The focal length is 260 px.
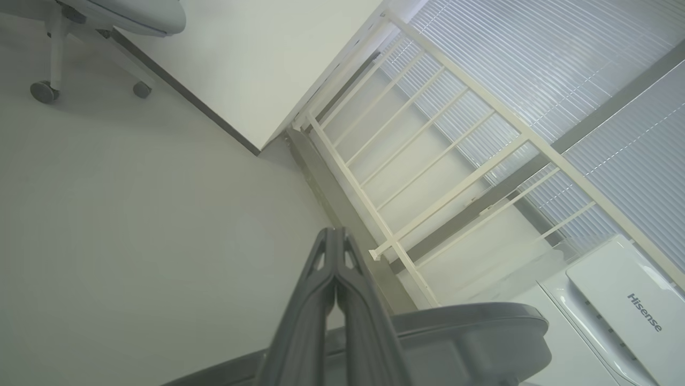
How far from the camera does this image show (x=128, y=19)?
2.681 feet

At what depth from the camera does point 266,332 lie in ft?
2.517
